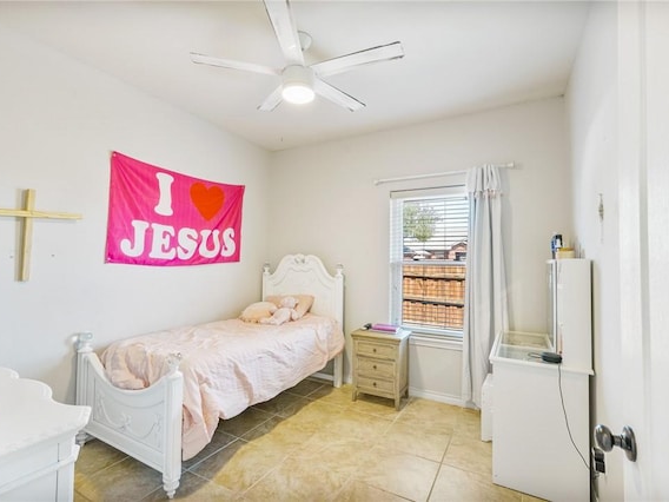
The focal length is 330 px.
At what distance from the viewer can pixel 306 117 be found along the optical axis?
10.4 ft

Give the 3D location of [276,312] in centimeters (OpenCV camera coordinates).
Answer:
(-59, 62, 330)

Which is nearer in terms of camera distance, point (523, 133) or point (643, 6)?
point (643, 6)

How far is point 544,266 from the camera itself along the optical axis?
109 inches

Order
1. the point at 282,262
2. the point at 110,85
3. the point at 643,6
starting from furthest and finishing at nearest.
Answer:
the point at 282,262, the point at 110,85, the point at 643,6

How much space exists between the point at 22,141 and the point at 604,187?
3261 millimetres

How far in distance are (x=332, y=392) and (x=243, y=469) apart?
1.39m

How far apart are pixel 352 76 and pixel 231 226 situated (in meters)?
1.98

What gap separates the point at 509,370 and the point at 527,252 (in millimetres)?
1264

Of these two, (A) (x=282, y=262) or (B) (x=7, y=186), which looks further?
(A) (x=282, y=262)

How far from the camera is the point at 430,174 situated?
3.21 meters

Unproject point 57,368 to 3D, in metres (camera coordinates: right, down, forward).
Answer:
(-1.88, 0.79, 2.15)

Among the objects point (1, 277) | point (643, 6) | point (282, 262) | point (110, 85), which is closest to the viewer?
point (643, 6)

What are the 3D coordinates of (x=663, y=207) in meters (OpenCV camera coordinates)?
(0.57, -0.07, 0.59)

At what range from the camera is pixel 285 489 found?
73.8 inches

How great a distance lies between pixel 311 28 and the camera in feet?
6.32

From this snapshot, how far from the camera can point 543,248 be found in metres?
2.79

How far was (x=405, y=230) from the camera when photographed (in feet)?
11.2

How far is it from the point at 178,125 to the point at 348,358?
289 centimetres

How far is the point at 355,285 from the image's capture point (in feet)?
11.8

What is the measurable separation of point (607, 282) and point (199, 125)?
3332 mm

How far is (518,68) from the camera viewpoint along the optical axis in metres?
2.38

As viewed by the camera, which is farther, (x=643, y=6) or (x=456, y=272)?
(x=456, y=272)
